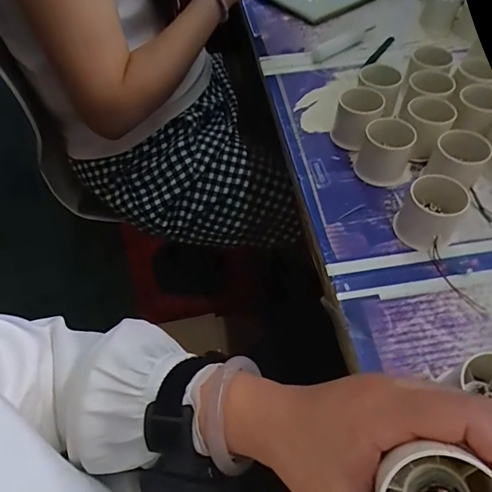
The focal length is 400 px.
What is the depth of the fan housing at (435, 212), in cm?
37.6
